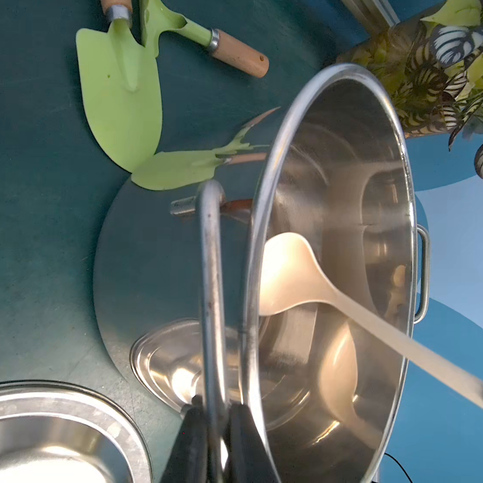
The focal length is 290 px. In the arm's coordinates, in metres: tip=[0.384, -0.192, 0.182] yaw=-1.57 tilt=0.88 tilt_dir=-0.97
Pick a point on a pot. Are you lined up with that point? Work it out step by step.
Pot: at (285, 354)
Spot straight below the gripper: (222, 397)
Error right in the picture ≈ 0.191 m
Error up in the picture ≈ -0.071 m (measured in the arm's xy plane; from this camera angle, the point appears above the landing spot)
Picture right, in the arm's axes = (cos(yaw), sin(yaw)) = (cos(-1.57), sin(-1.57)) = (0.001, -1.000)
Picture up, in the arm's axes = (-sin(yaw), cos(yaw)) = (1.000, 0.001)
Move = error right × picture right + error up × picture up = 0.191 × (0.001, -1.000) + (-0.071) × (1.000, 0.001) = (-0.071, -0.191) m
New position = tip + move = (0.384, -0.192) + (-0.071, -0.191) = (0.313, -0.383) m
Length of the move = √((-0.071)² + (-0.191)²) = 0.204 m
Lined up (within 0.02 m)? 0.204 ≥ 0.02, so no
